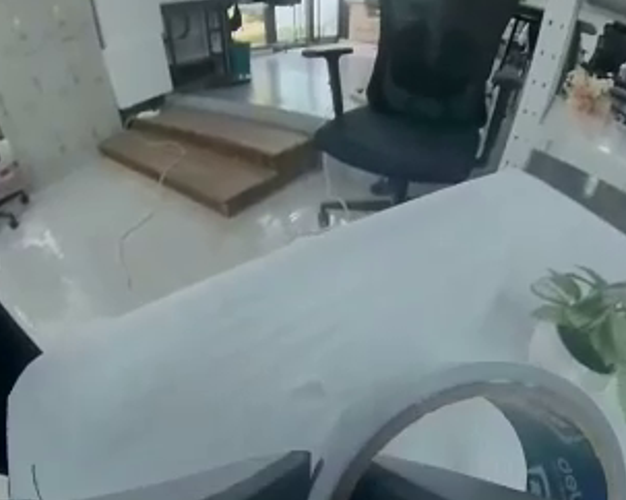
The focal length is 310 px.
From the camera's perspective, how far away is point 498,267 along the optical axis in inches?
9.96

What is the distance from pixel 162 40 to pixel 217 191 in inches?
62.05

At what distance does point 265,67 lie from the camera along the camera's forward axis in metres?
2.636

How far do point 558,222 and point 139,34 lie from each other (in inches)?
104.95

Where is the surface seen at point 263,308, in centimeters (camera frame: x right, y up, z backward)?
(-3.7, -4.3, -22.9)

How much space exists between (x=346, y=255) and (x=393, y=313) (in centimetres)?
7.0

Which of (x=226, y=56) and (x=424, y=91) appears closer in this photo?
(x=424, y=91)

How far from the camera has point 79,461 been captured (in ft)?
0.477

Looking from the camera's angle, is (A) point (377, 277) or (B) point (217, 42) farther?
(B) point (217, 42)

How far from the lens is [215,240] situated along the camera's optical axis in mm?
1295

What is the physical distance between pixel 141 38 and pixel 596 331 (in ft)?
9.012

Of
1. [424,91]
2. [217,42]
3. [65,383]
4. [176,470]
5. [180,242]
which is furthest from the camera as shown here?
[217,42]

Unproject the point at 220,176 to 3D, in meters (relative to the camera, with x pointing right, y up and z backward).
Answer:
(-0.452, 0.360, -1.509)

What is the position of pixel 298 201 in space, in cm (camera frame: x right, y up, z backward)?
(-6.8, 22.6, -146.1)

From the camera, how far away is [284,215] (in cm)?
139.0

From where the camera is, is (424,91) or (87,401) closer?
(87,401)

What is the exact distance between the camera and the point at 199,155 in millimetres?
1686

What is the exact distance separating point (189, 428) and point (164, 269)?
1148 millimetres

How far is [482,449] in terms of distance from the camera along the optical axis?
145mm

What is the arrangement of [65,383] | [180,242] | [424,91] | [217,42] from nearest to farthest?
[65,383] → [424,91] → [180,242] → [217,42]

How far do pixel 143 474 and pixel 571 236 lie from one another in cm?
43.9

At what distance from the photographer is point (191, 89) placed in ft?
7.294

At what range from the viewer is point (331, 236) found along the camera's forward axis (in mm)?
288
